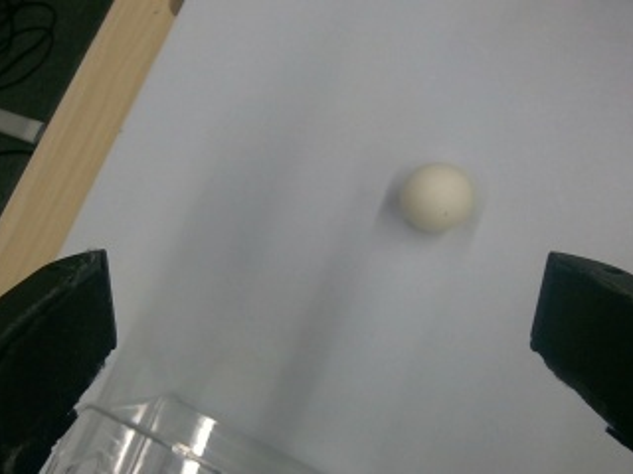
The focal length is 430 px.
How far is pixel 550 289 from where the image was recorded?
0.252 ft

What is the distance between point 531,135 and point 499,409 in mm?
163

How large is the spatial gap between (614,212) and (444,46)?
0.15 m

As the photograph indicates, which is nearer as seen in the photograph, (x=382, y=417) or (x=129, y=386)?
(x=382, y=417)

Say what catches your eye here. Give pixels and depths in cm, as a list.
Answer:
- ball (436, 198): 23.4 cm

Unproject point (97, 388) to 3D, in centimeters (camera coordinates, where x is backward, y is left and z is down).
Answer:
(-27.8, 14.8, 10.3)

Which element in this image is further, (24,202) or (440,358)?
(24,202)

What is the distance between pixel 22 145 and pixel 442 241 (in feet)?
4.64

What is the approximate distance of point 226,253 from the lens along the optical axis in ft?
0.94

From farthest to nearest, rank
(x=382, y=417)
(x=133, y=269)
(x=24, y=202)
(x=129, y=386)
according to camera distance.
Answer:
(x=24, y=202) > (x=133, y=269) > (x=129, y=386) > (x=382, y=417)

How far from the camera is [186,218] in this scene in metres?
0.30

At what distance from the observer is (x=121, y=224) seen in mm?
308

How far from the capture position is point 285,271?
27.7cm

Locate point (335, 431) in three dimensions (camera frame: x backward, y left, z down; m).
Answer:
(-0.248, -0.010, 0.112)

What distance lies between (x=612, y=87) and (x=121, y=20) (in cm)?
39.2

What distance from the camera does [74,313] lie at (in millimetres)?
68

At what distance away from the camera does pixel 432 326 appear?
0.833 ft

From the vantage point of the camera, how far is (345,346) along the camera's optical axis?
259mm
